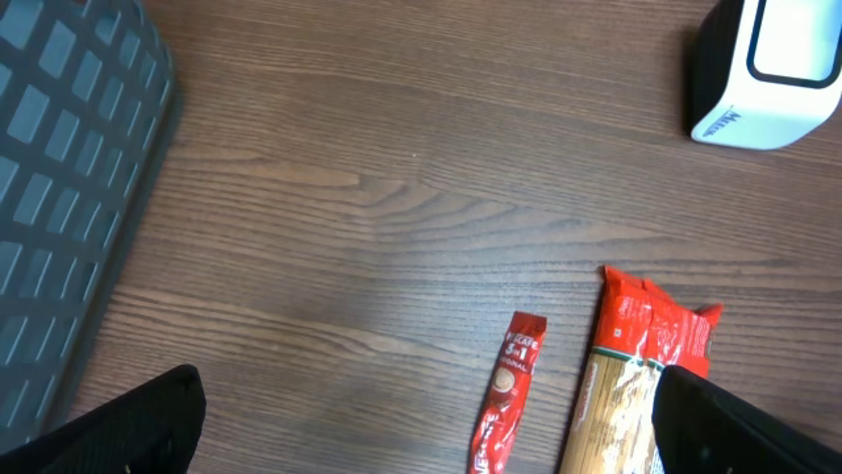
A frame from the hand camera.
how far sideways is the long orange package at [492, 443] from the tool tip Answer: Probably 5.0 centimeters to the right.
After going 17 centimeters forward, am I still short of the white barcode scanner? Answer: Yes.
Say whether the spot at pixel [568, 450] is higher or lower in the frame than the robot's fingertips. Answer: The spot at pixel [568, 450] is lower in the frame.
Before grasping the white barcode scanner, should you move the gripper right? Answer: Yes.
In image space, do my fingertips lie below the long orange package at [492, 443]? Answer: No.
